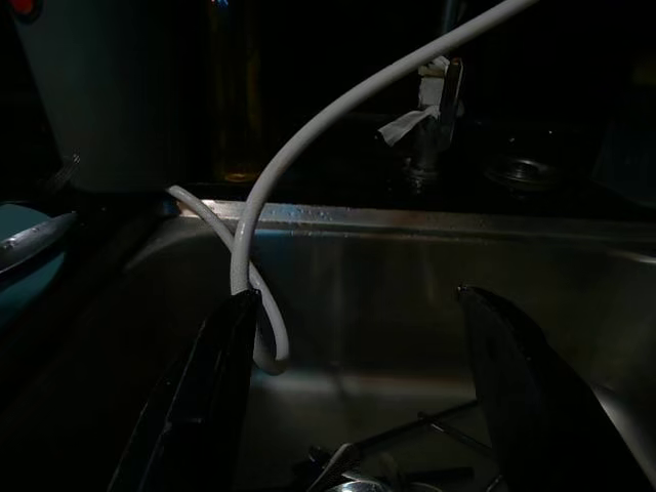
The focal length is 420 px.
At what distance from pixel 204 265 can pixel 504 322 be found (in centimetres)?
33.7

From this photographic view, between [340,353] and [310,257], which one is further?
[340,353]

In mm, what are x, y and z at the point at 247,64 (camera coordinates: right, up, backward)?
(-71, 158, -365)

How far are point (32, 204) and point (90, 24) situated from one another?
160mm

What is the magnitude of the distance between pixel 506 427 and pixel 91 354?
285 millimetres

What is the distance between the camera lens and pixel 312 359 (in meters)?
0.465

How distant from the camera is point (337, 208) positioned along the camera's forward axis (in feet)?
1.332

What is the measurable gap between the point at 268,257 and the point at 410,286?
0.475 feet

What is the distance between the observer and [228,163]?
1.359 ft

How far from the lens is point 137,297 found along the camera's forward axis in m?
0.338

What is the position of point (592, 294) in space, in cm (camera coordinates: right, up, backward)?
(26.1, -5.2, -40.1)

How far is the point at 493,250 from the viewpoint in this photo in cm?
39.1

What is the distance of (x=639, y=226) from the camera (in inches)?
15.66

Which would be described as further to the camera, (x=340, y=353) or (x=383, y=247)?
(x=340, y=353)

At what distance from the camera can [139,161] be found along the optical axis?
1.191 feet

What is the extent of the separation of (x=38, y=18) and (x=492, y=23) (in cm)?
32.5

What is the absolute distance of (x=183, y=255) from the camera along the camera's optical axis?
0.375m

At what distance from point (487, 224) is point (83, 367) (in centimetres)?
35.6

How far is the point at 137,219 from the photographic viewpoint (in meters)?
0.368

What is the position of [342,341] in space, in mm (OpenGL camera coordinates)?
(17, -110, -452)

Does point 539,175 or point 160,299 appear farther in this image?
point 539,175
